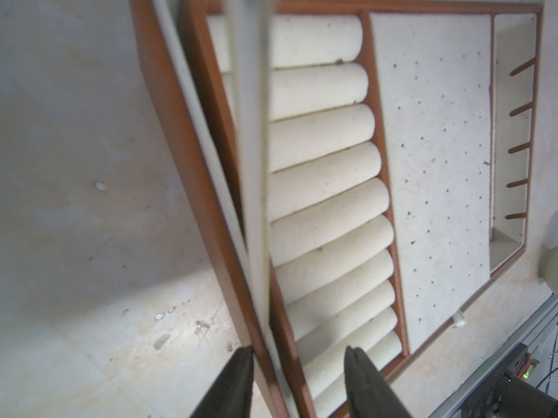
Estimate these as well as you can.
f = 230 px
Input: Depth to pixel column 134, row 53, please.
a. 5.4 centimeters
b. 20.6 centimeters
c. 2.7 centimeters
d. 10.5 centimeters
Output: d. 10.5 centimeters
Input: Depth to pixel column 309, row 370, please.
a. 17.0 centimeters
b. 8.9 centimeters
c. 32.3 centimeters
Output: b. 8.9 centimeters
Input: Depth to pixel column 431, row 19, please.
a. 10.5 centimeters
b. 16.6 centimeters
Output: a. 10.5 centimeters
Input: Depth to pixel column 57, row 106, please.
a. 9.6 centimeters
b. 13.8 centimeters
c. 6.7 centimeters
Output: a. 9.6 centimeters
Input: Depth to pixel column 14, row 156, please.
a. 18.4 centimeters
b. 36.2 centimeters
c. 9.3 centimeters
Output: c. 9.3 centimeters
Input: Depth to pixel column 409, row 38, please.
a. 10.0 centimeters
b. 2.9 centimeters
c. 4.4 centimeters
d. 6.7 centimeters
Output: a. 10.0 centimeters
